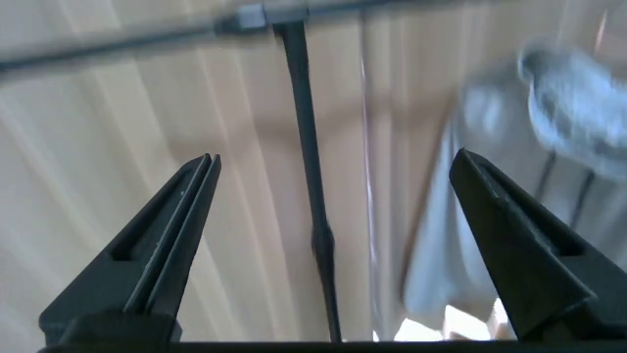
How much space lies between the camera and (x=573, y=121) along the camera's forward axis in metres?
0.322

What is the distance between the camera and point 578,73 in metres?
0.318

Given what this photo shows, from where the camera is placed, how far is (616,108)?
0.305 m

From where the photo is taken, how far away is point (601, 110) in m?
0.311

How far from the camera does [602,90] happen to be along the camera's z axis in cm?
31.1

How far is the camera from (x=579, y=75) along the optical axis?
1.042ft
